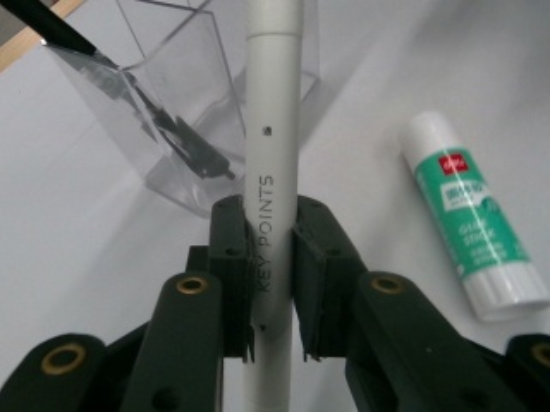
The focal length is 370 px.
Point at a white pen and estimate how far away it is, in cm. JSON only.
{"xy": [272, 162], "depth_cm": 8.3}
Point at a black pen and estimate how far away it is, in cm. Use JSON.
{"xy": [66, 30], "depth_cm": 15.0}
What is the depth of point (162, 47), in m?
0.129
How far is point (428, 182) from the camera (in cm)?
16.9
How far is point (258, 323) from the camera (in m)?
0.090
